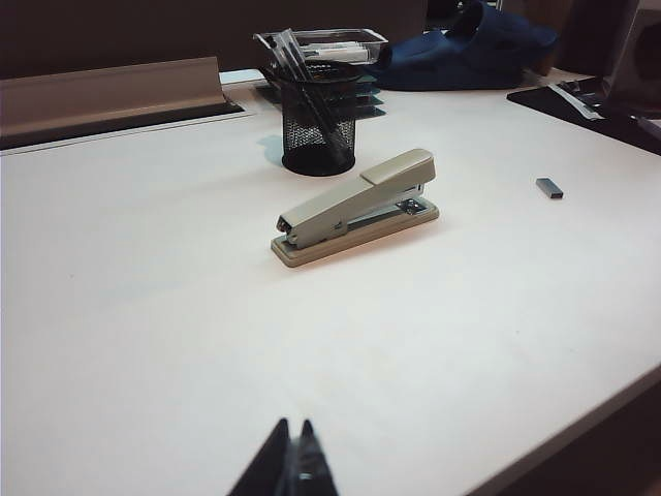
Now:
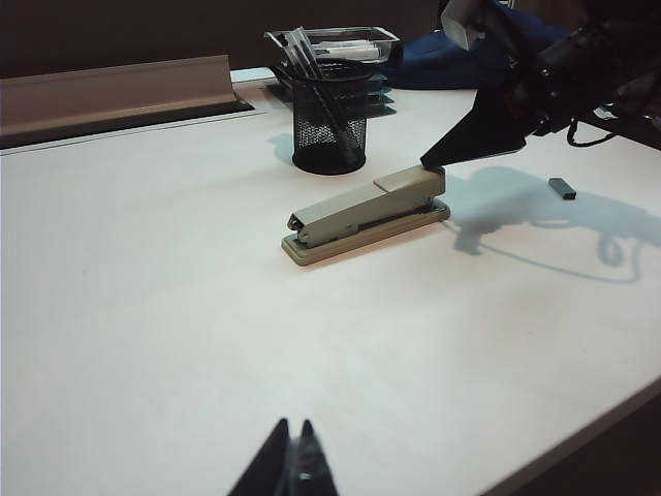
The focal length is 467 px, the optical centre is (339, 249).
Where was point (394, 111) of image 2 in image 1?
[383, 112]
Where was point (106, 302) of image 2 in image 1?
[96, 304]
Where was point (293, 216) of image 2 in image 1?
[281, 218]
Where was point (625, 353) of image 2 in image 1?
[611, 349]
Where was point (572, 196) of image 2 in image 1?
[560, 196]
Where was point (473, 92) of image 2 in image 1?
[461, 93]
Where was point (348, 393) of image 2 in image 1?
[339, 391]
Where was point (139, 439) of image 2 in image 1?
[131, 441]
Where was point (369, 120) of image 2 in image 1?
[358, 121]
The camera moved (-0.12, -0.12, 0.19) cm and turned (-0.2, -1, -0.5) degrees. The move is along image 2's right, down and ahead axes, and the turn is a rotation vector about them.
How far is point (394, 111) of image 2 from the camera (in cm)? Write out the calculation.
In image 1: (383, 112)
Lens distortion: small
With the camera's turn undone = (383, 112) rotated by (0.2, 1, 0.5) degrees = (392, 110)
Shift in x = 392 - 394 = -2 px, too small to triangulate
Estimated depth ≈ 67.0 cm
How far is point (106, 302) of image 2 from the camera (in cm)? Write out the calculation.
In image 1: (96, 304)
Lens distortion: small
With the camera's turn undone = (96, 304) rotated by (0.2, 1, 0.5) degrees = (106, 300)
Shift in y = 300 - 302 = -2 px, too small to triangulate
Estimated depth ≈ 33.0 cm
